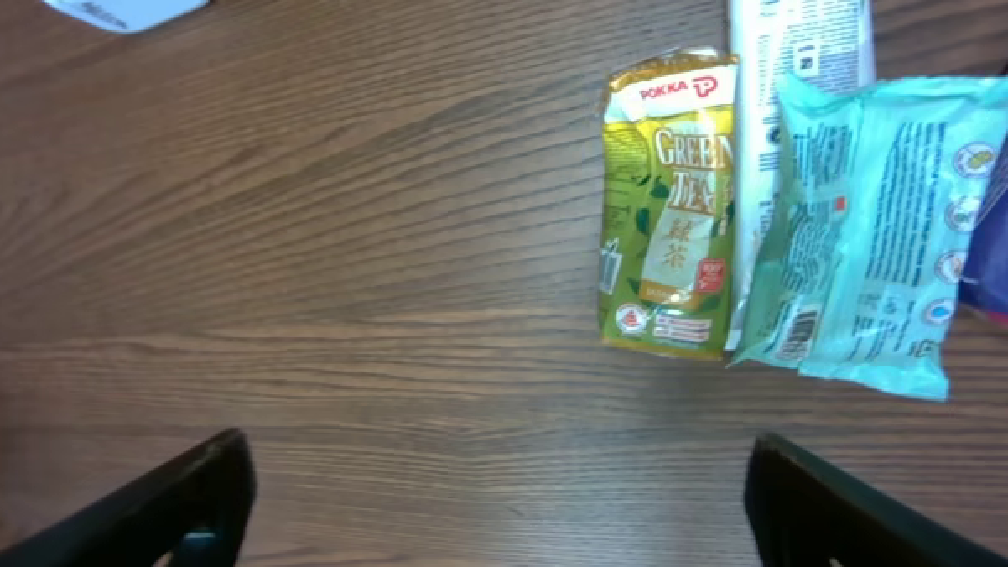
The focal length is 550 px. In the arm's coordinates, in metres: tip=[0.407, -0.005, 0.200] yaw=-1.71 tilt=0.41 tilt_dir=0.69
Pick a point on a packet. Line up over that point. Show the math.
Packet: pixel (666, 114)
Going straight down, the gripper lands at: (606, 285)
Offset right in the image: about 0.022 m
Offset up in the image: about 0.075 m
Image right, in the arm's axes = (cos(yaw), sin(yaw)) = (cos(-1.71), sin(-1.71)) = (-0.139, -0.990)
Image up, in the arm's axes = (-sin(yaw), cos(yaw)) = (0.990, -0.139)
Move = offset right * image right + offset up * image up = 0.022 * (-0.139, -0.990) + 0.075 * (0.990, -0.139) = (0.071, -0.032) m
Target = tip + move = (0.407, -0.005) + (0.071, -0.032) = (0.478, -0.037) m
Length of the move = sqrt(0.071^2 + (-0.032)^2) = 0.078 m
Lined up already (within 0.02 m)? 0.078 >= 0.02, so no
